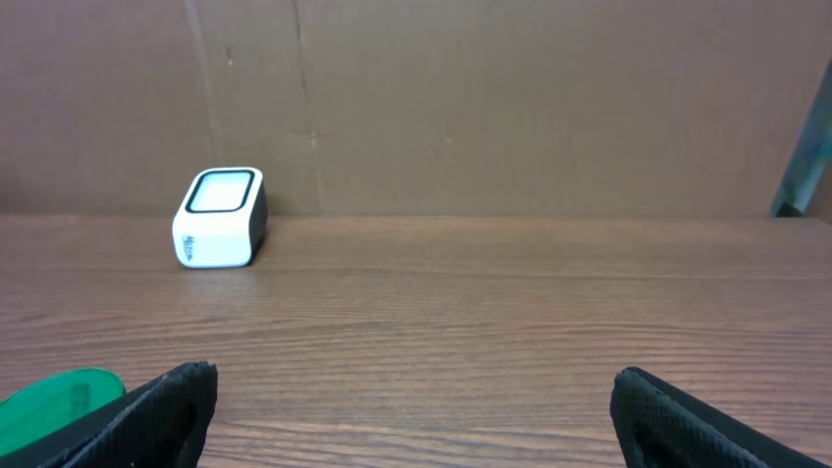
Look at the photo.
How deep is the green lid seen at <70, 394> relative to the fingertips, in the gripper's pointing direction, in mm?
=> 95mm
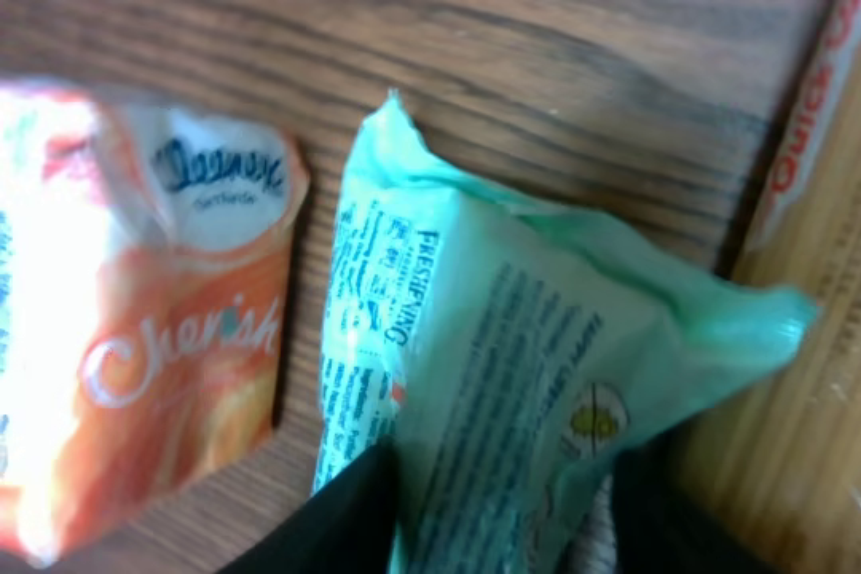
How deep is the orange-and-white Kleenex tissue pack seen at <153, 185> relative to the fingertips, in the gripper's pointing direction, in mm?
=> 8mm
